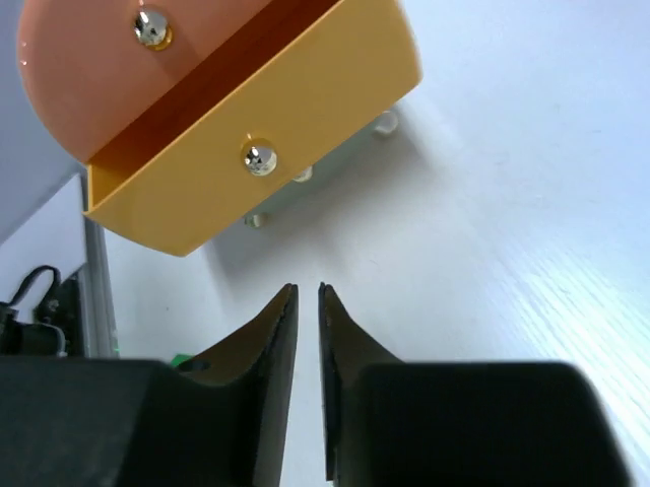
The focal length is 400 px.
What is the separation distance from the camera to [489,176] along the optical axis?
0.311m

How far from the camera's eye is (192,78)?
275mm

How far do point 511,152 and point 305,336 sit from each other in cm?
22.5

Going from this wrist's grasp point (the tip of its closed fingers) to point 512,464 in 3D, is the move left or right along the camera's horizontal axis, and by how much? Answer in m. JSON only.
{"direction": "right", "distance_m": 0.020}

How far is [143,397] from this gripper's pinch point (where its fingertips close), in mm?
110

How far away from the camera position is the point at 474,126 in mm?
332

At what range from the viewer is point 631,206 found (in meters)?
0.258

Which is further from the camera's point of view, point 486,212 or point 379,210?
point 379,210

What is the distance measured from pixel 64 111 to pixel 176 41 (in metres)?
0.083

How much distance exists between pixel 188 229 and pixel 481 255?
214 millimetres

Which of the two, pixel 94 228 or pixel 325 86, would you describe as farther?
pixel 94 228

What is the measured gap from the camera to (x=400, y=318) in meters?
0.308

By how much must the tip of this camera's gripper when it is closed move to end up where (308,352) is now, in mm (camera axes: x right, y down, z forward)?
(-8, 71, 187)

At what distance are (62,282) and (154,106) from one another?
1.280 feet

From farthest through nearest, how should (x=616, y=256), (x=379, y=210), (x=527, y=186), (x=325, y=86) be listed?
(x=379, y=210) > (x=527, y=186) > (x=616, y=256) > (x=325, y=86)

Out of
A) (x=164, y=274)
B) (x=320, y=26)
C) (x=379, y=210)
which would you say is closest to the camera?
(x=320, y=26)

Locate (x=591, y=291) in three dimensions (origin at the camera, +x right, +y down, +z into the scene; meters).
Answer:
(0.171, 0.027, 0.253)

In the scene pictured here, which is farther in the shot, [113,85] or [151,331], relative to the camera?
[151,331]

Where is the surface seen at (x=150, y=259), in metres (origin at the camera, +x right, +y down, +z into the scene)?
(-0.212, 0.012, 0.483)

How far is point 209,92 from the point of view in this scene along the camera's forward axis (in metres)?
0.281

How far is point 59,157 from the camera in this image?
62.6 cm

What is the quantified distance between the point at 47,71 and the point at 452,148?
0.288 meters

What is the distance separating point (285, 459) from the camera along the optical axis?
31.4cm

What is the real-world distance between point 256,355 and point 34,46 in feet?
0.751

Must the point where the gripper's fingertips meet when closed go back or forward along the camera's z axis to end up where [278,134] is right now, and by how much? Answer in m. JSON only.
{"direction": "forward", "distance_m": 0.093}

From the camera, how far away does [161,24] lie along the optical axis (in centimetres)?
20.7

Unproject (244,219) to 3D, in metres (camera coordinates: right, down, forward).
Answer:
(-0.087, -0.032, 0.427)
